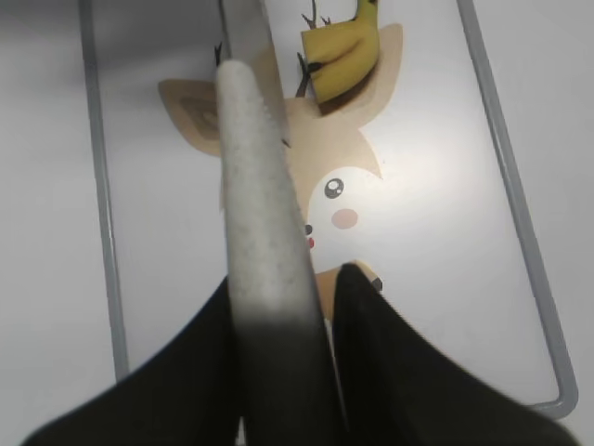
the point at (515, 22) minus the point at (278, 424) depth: 6.5 in
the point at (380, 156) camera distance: 9.8 in
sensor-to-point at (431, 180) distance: 9.5 in
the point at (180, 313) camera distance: 10.1 in
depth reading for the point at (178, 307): 10.1 in
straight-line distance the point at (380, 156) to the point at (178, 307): 5.5 in
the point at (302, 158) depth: 10.1 in
